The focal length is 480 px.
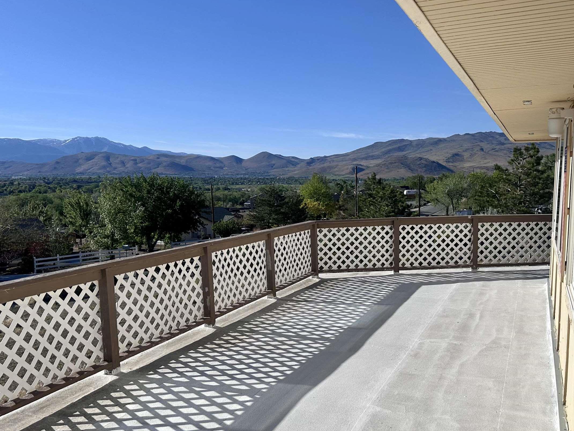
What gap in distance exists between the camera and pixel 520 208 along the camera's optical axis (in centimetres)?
3982

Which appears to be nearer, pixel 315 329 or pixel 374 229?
pixel 315 329

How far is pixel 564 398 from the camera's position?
118 inches

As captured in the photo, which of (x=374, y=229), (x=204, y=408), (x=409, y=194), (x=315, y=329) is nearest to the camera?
(x=204, y=408)

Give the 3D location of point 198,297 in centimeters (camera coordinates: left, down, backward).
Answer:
(93, 88, -510)

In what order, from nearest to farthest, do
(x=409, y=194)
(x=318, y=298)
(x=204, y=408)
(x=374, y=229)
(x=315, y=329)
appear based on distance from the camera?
(x=204, y=408), (x=315, y=329), (x=318, y=298), (x=374, y=229), (x=409, y=194)

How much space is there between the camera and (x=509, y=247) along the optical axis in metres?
8.18

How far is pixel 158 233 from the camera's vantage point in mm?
49649

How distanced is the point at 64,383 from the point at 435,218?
20.1 feet

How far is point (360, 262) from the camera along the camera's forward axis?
813 centimetres

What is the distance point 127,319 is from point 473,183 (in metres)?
65.2

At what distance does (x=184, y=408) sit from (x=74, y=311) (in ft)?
3.79

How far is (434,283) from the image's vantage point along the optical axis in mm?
7147

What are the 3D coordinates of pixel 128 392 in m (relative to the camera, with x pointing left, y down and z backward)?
(1.20, 1.34, -3.63)

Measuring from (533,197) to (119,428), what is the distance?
41814mm

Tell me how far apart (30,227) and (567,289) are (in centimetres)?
5281

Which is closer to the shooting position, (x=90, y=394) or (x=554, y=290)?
(x=90, y=394)

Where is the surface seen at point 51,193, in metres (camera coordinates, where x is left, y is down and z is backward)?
(38.27, -3.32, -81.93)

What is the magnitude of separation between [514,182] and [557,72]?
40.9m

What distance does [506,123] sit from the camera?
6.44m

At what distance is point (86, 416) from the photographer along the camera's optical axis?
10.7 feet

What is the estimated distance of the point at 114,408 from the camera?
11.1 ft
